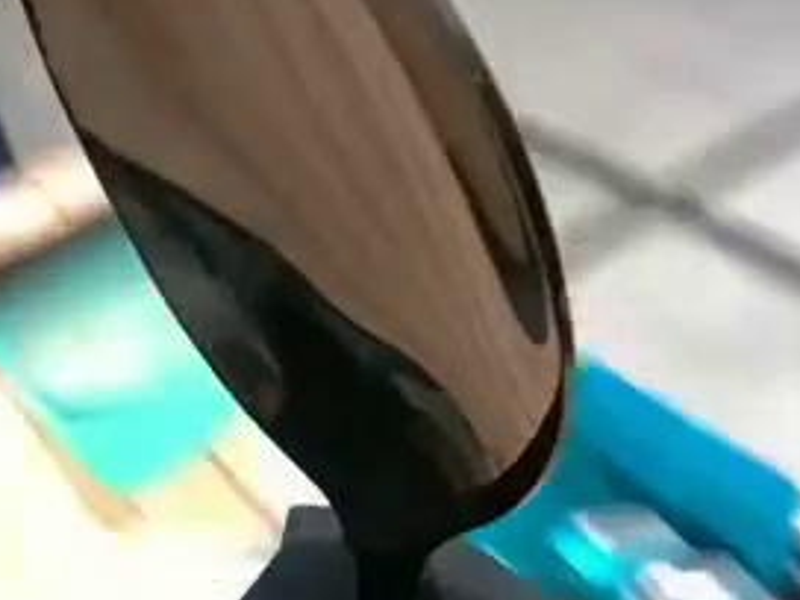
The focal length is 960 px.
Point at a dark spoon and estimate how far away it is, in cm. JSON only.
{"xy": [307, 198], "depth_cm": 7.9}
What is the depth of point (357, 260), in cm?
8.0
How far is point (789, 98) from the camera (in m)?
2.123
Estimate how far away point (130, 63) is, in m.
0.076
